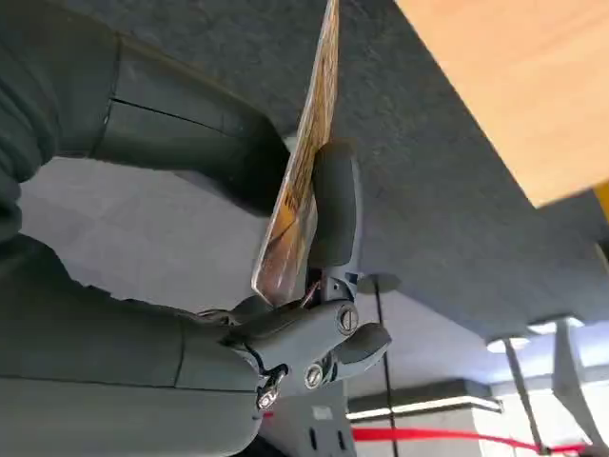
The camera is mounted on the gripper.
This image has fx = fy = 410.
Given the spot at pixel (495, 68) and the spot at pixel (426, 393), the farther one from the lens is the spot at pixel (426, 393).
The camera's distance to the spot at pixel (174, 245) is greater than its distance to the spot at pixel (486, 45) by 1.7 m.
The distance from the camera to the spot at pixel (76, 177) is 1.6 m.
Looking at the spot at pixel (484, 179) and the spot at pixel (144, 250), the camera sits closer to the spot at pixel (484, 179).
